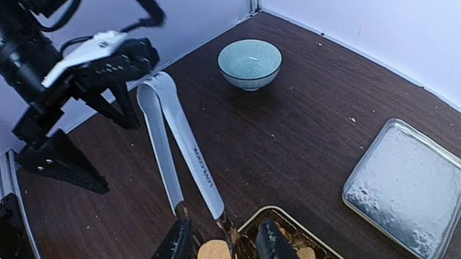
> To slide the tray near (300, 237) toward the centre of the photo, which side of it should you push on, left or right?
right
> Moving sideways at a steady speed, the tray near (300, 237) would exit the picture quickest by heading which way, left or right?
right
